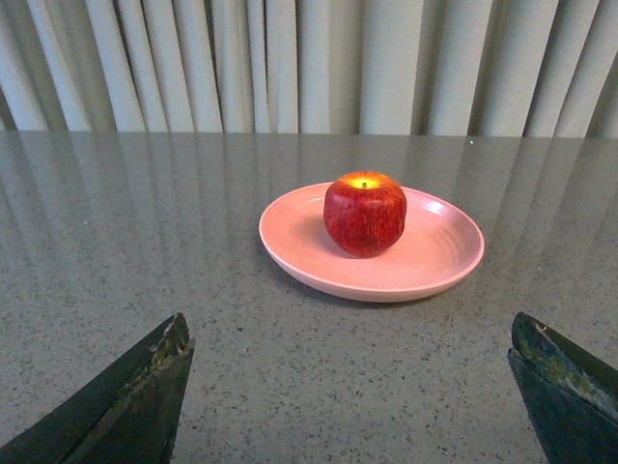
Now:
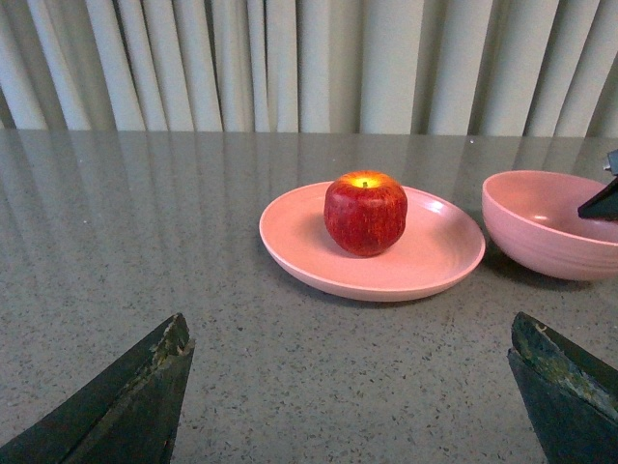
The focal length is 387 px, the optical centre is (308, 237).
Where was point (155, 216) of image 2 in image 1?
[156, 216]
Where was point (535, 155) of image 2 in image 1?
[535, 155]
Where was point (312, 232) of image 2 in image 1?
[311, 233]
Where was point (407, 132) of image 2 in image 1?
[407, 133]
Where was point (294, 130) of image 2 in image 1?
[294, 131]
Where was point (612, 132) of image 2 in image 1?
[611, 133]
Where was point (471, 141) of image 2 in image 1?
[471, 142]
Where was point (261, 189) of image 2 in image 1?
[261, 190]
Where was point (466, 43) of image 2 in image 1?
[466, 44]
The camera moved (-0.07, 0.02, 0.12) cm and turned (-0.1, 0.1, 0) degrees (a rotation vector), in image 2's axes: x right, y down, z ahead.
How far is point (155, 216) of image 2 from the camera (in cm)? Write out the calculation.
In image 1: (156, 216)
Lens distortion: small
With the camera's turn undone = (156, 216) rotated by (0.1, -0.1, 0) degrees = (155, 215)
Shift in y = 215 - 216 = -1 px, too small to triangulate
Estimated depth: about 41.9 cm
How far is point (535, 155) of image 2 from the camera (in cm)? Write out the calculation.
In image 1: (535, 155)
Lens distortion: small
With the camera's turn undone = (535, 155) rotated by (0.1, -0.1, 0) degrees = (534, 154)
Shift in x = 534 - 535 = -1 px, too small to triangulate
Estimated depth: about 63.1 cm
